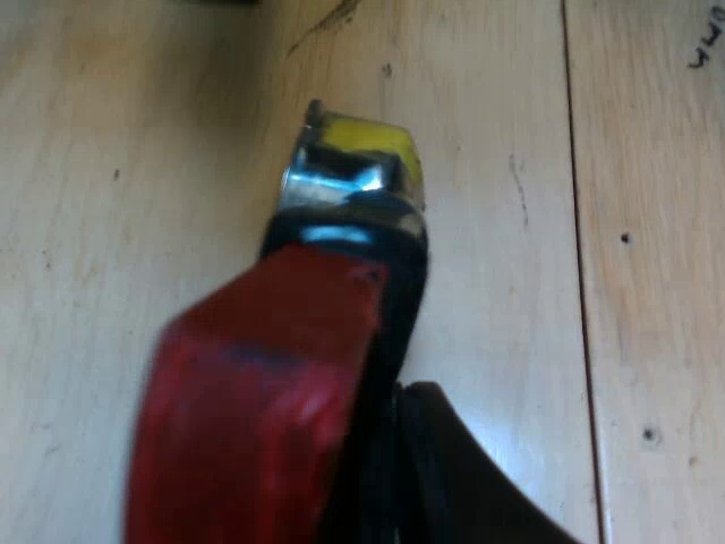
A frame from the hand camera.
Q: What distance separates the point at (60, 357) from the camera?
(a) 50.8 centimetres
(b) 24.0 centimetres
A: (b) 24.0 centimetres
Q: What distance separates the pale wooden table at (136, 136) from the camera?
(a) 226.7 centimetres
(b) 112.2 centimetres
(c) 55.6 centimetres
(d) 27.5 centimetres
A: (d) 27.5 centimetres
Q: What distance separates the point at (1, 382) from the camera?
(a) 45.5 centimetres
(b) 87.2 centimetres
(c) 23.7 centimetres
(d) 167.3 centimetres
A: (c) 23.7 centimetres
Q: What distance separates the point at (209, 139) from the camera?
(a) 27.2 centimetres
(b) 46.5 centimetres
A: (a) 27.2 centimetres
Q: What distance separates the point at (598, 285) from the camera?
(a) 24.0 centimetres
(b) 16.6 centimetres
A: (a) 24.0 centimetres
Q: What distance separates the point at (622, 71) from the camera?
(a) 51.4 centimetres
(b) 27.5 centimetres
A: (b) 27.5 centimetres
